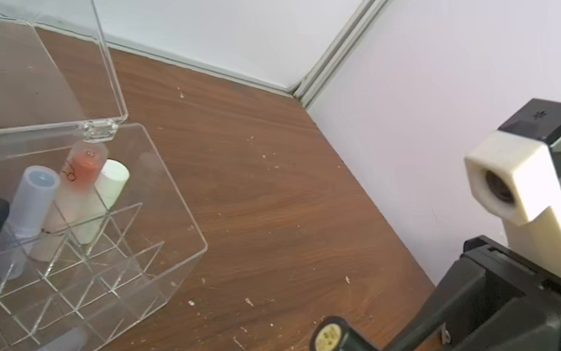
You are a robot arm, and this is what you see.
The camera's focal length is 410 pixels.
(1) How much greater is the camera distance to pixel (408, 220) than to pixel (42, 242)? A rough figure will do. Tell me briefly.
Solution: The gap is 42 centimetres.
(2) distance camera pixel (225, 317)
A rough figure will do. Tell me briefly.
Solution: Approximately 38 centimetres.
(3) Distance of pixel (374, 111) from the lens? A rough figure will do. Tell me briefly.
Solution: Close to 76 centimetres.
